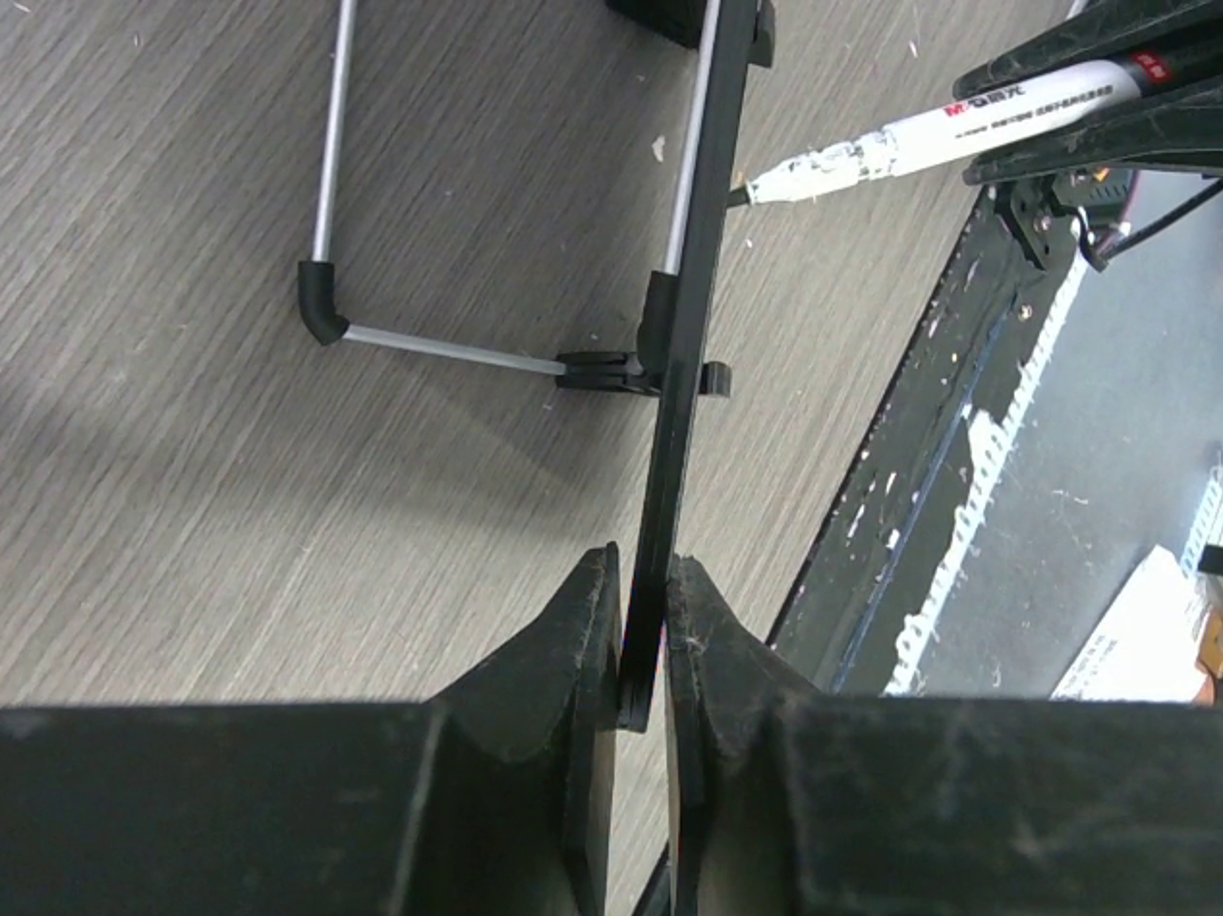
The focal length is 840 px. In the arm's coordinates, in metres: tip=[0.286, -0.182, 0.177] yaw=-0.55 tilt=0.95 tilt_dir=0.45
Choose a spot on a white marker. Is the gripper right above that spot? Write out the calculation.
White marker: pixel (1040, 105)
Going straight down, the gripper lands at: (345, 476)
Offset right in the image ≈ 0.073 m
Offset up in the image ≈ 0.086 m
Image right, in the arm's axes = (cos(yaw), sin(yaw)) = (cos(-0.55), sin(-0.55)) = (0.853, -0.523)
Image up, in the arm's axes = (-sin(yaw), cos(yaw)) = (0.523, 0.853)
Move = offset right * image right + offset up * image up = 0.073 * (0.853, -0.523) + 0.086 * (0.523, 0.853) = (0.107, 0.035) m
Target = tip + move = (0.286, -0.182) + (0.107, 0.035) = (0.393, -0.147) m
Length of the move = sqrt(0.107^2 + 0.035^2) = 0.113 m
Lined up (within 0.02 m)? 0.113 >= 0.02, so no
